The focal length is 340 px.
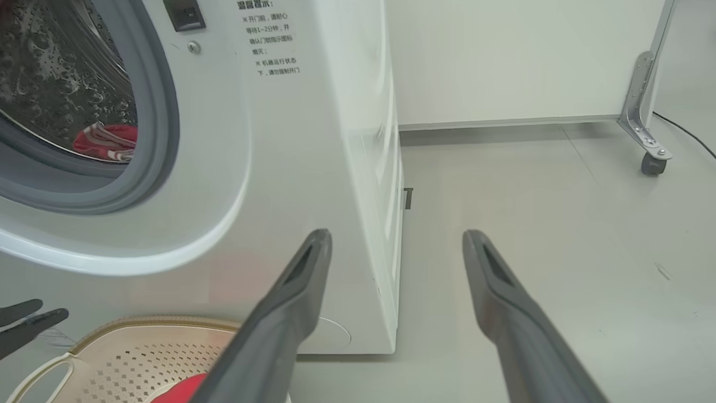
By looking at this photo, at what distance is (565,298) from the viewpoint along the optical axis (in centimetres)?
48.6

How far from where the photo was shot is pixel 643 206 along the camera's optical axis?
2.011 feet

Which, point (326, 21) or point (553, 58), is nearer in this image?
point (326, 21)

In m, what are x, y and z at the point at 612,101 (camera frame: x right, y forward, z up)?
(0.601, 0.766, 0.238)

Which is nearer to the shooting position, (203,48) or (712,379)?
(203,48)

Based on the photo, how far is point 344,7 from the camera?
26.8 cm

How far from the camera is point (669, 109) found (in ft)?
2.965

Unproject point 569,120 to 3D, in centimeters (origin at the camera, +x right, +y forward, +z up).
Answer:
(52.2, 80.9, 20.2)

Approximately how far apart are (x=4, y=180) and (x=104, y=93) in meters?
0.335

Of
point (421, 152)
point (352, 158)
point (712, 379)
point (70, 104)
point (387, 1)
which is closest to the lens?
point (352, 158)

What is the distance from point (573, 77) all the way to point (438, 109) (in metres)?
0.311

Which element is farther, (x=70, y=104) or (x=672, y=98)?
(x=672, y=98)

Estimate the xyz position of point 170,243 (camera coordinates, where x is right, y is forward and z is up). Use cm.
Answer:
(-19.5, 36.1, -4.4)

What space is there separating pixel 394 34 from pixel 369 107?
49.0cm

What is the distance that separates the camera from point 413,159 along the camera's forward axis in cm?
90.9

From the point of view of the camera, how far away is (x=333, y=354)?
485 millimetres

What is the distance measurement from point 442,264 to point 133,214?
17.98 inches

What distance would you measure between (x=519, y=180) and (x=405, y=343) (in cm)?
48.3

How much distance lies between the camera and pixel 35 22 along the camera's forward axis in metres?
0.539

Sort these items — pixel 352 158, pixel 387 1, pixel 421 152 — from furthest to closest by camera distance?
pixel 421 152 > pixel 387 1 > pixel 352 158

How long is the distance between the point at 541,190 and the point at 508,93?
0.827 feet

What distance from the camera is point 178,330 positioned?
1.357 ft

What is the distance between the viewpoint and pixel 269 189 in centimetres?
28.6
